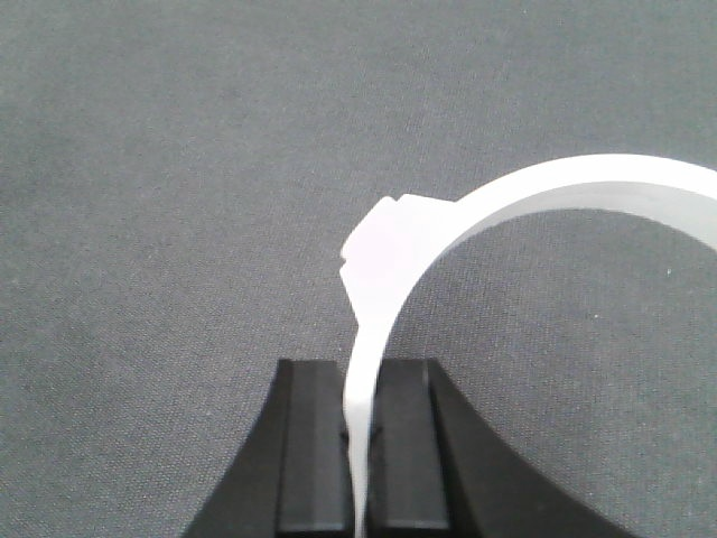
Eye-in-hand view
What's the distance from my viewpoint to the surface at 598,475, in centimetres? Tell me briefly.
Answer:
The z-distance from the camera to the surface at 598,475 is 28.4 cm.
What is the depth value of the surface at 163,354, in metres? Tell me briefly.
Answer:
From the lens, the surface at 163,354 is about 0.328 m away.
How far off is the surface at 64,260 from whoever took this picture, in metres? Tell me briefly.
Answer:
The depth of the surface at 64,260 is 0.362 m.
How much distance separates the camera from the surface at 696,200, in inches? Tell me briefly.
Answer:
The surface at 696,200 has a depth from the camera of 5.0 in.
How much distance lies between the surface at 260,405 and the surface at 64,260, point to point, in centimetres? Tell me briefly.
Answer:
The estimated distance from the surface at 64,260 to the surface at 260,405 is 16.5 cm.
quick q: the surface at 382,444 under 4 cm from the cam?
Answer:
no
